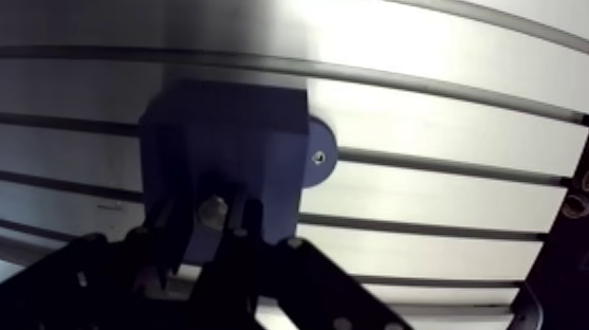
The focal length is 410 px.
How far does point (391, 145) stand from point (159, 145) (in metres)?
0.139

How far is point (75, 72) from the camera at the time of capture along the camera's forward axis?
0.737 feet

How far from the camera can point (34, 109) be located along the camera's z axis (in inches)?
9.26

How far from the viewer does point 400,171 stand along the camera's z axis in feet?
0.827

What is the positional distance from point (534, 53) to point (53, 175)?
13.29 inches

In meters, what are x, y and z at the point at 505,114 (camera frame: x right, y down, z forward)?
(0.135, -0.032, 0.233)

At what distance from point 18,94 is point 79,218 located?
10.4cm

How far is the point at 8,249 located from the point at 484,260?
403mm

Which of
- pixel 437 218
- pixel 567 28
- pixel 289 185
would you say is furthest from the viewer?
pixel 437 218

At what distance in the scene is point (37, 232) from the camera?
0.941 feet

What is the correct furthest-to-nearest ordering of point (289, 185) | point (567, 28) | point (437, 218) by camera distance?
1. point (437, 218)
2. point (567, 28)
3. point (289, 185)

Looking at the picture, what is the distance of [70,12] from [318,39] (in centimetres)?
15.2

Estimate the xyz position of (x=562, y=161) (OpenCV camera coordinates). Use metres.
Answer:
(0.193, -0.003, 0.245)

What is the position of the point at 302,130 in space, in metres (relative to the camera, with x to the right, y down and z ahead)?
(0.004, -0.015, 0.172)

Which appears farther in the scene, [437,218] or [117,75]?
[437,218]

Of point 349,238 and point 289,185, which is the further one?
point 349,238

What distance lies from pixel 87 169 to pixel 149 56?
0.094 m

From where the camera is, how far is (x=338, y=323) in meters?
0.096

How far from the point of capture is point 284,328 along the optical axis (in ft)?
1.008

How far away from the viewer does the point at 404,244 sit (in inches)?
10.95

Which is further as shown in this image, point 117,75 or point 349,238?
point 349,238

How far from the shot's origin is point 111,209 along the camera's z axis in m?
0.270

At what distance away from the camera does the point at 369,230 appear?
0.899 feet
